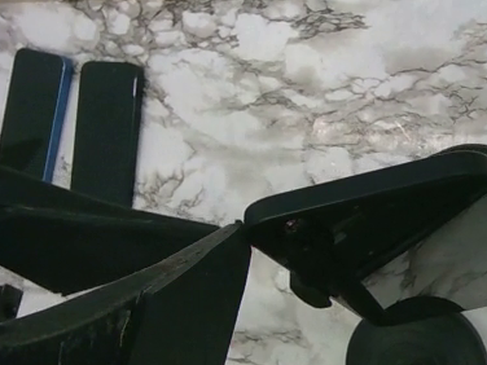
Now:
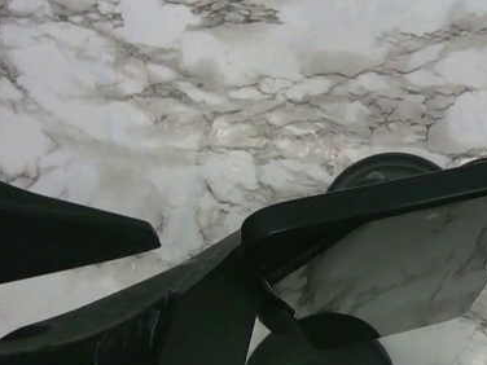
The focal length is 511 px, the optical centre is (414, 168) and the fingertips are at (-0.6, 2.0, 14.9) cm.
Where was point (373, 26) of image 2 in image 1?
[450, 20]
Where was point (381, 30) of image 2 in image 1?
[458, 23]
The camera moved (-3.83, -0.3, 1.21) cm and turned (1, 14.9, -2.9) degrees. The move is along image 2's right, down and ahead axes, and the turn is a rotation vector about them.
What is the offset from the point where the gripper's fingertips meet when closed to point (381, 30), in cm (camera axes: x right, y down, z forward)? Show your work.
Match in image 1: (458, 23)
Lens distortion: small
With the camera's turn undone = (458, 23) rotated by (-1, -14.9, 2.9) degrees = (331, 30)
Parallax in x = 331 − 381 = -50 px
Pixels from centre = 331 − 414 = -83 px
Depth = (focal length × move right − pixels from centre × move ahead) / parallax = (511 × (-3.83) − (-83) × 1.21) / (-50) = (-1957.13 − (-100.43)) / (-50) = -1856.7 / (-50) = 37.1 cm
Right of the camera = (x − centre x) × depth / focal length = (381 − 414) × 37.1 / 511 = -2.4 cm
Down from the camera = (y − centre y) × depth / focal length = (30 − 168) × 37.1 / 511 = -10.0 cm
From the fingertips = (right, down, depth) − fingertips = (-2.4, -10.0, 37.1) − (-0.6, 2.0, 14.9) = (-1.8, -12.0, 22.2) cm
Would closing now pinch that exact spot? no
